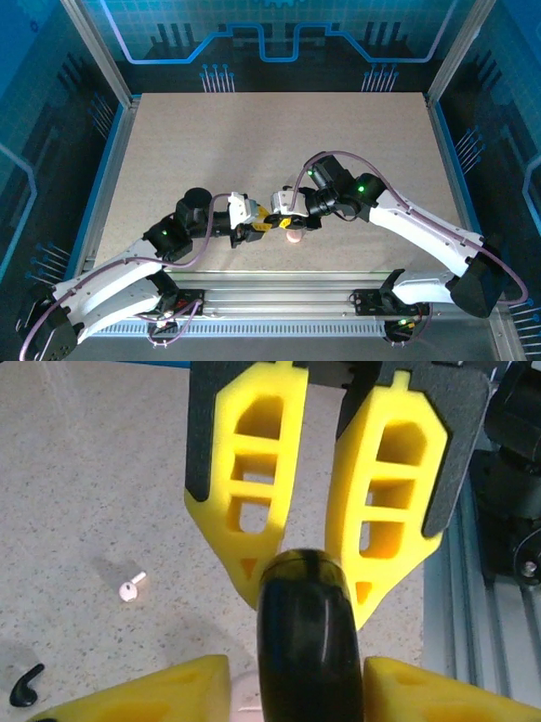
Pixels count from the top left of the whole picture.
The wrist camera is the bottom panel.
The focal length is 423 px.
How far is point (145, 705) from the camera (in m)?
0.068
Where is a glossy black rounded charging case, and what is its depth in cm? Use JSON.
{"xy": [309, 675], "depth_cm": 7.5}
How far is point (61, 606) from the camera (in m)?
0.347
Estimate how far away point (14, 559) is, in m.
0.385
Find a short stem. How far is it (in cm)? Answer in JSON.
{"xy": [25, 687], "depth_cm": 28.7}
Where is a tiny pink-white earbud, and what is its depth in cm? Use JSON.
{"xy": [130, 587], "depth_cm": 35.0}
